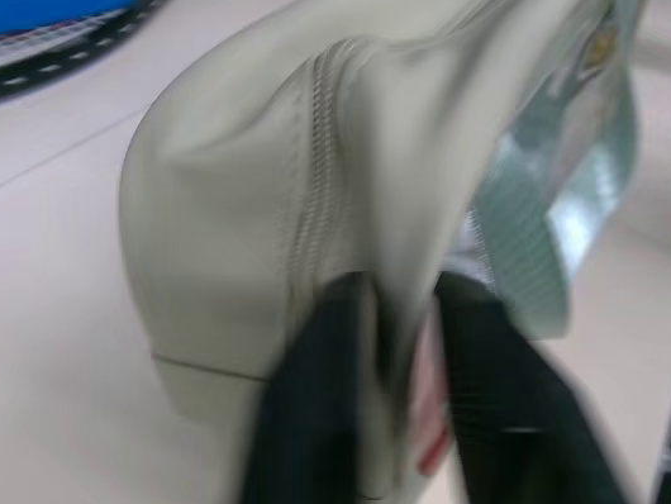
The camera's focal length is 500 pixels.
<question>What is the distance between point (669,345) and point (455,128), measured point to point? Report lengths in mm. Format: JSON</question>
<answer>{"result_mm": 208}</answer>
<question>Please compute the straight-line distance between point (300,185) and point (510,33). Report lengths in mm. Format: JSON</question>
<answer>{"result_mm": 57}</answer>
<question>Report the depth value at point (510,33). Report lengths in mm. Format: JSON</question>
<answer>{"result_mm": 108}</answer>
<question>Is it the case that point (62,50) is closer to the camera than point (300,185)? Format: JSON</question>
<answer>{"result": false}</answer>
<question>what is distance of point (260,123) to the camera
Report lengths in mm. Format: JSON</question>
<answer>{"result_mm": 107}</answer>
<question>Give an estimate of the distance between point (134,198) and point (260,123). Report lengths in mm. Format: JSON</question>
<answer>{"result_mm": 35}</answer>
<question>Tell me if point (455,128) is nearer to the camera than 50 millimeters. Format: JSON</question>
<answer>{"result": false}</answer>
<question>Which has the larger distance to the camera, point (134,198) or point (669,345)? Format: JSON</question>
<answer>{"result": "point (669,345)"}</answer>
